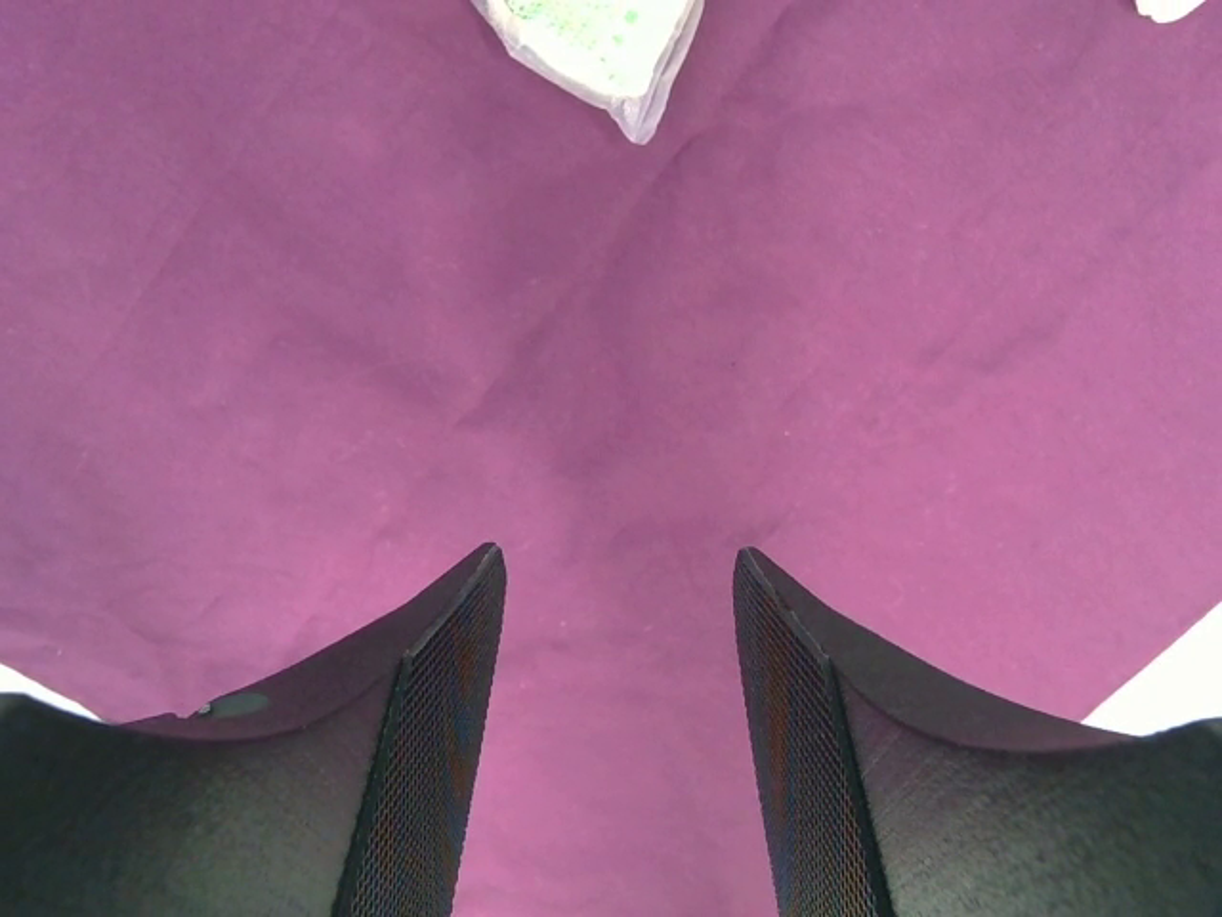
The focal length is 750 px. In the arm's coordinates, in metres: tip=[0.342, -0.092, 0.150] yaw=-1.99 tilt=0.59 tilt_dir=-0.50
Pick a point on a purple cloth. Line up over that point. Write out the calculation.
Purple cloth: pixel (358, 310)
Where the gripper would land: (600, 419)
Gap right in the picture ≈ -0.085 m
Gap up in the picture ≈ 0.040 m
Picture right, in the arm's axes = (cos(yaw), sin(yaw)) = (cos(-1.99), sin(-1.99)) = (-0.407, -0.913)
Picture up, in the arm's axes = (-sin(yaw), cos(yaw)) = (0.913, -0.407)
Move = gap right * picture right + gap up * picture up = -0.085 * (-0.407, -0.913) + 0.040 * (0.913, -0.407) = (0.071, 0.061) m
New position = tip + move = (0.342, -0.092) + (0.071, 0.061) = (0.413, -0.031) m
Length of the move = sqrt(0.071^2 + 0.061^2) = 0.094 m
Lined up to begin with (within 0.02 m)? 0.094 >= 0.02, so no
